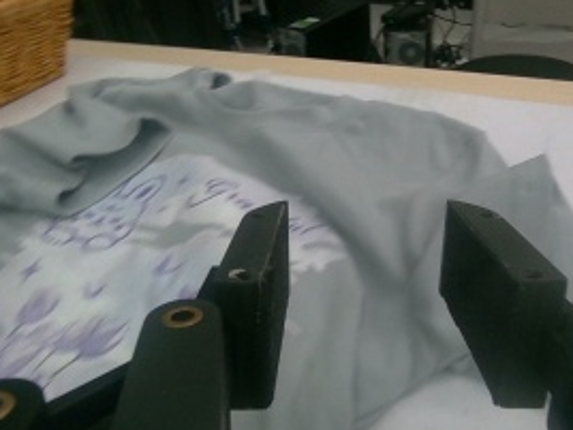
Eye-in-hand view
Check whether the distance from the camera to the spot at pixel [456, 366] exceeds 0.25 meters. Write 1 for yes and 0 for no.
0

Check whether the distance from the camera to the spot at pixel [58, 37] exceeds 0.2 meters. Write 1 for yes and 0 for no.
1

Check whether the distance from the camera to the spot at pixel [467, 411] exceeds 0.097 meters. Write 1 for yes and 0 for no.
1

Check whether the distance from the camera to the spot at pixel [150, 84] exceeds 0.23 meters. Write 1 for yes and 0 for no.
1

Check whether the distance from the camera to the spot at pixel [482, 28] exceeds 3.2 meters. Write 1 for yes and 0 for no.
0

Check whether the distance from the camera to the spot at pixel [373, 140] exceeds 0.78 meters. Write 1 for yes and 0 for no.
0

